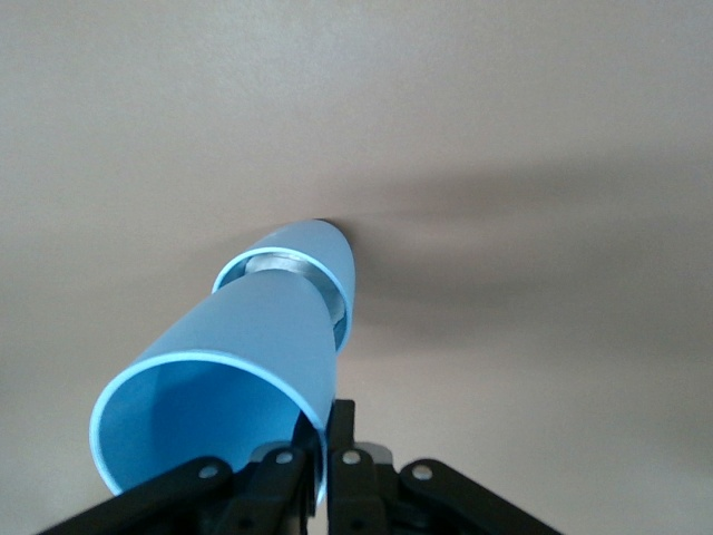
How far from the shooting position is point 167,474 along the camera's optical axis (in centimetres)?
10.9

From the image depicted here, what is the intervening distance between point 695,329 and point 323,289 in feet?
0.97

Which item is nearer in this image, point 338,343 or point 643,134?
point 338,343

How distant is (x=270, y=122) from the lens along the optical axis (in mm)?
300

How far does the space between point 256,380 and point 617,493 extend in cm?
37.2

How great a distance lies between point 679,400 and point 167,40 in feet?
1.55

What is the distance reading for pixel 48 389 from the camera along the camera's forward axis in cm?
40.7

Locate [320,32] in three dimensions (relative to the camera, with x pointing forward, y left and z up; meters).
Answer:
(0.277, 0.025, 0.153)

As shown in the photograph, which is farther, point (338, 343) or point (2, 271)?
point (2, 271)

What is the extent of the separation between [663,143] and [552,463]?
0.28 m

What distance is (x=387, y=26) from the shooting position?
27.2 cm

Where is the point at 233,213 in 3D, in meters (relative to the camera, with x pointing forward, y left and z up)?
(0.327, 0.095, 0.042)

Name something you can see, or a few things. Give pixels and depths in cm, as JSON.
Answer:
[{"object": "matte blue tapered cup", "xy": [228, 391], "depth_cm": 19.4}]

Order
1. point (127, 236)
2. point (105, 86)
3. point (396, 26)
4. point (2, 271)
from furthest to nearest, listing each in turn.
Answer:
point (2, 271) > point (127, 236) > point (105, 86) > point (396, 26)

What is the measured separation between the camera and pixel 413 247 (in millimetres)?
324

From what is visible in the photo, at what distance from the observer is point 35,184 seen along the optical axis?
0.33m

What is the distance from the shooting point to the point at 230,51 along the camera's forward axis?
286 millimetres

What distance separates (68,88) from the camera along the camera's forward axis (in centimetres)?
30.4
